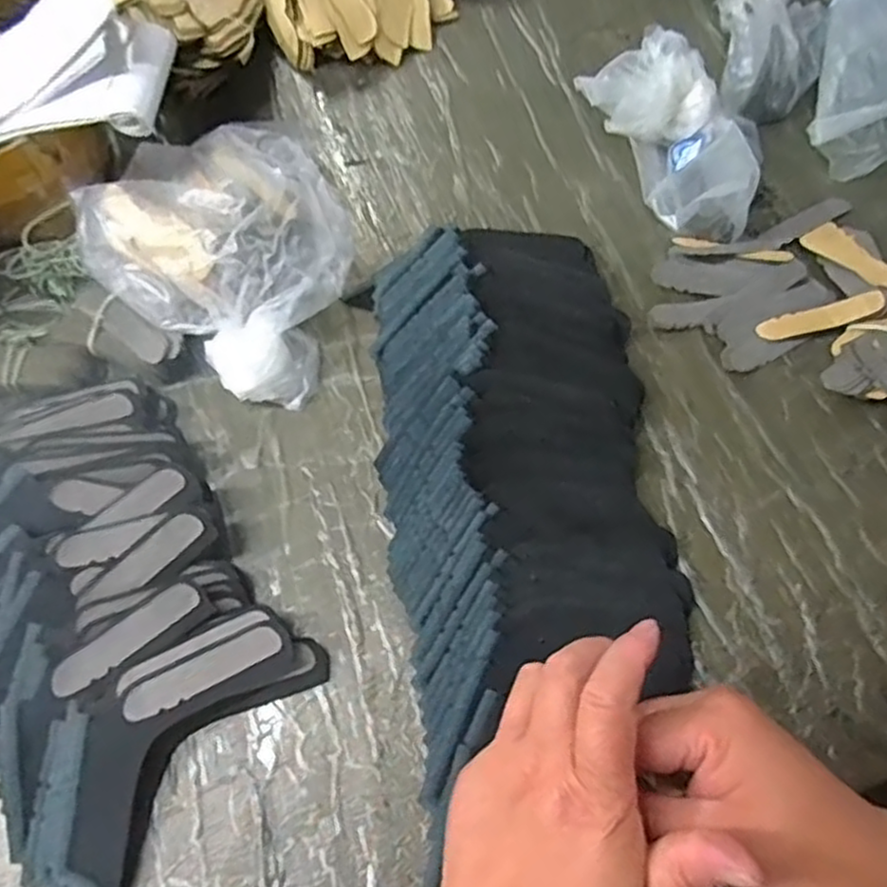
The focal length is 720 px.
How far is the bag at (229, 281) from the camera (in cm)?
51.2
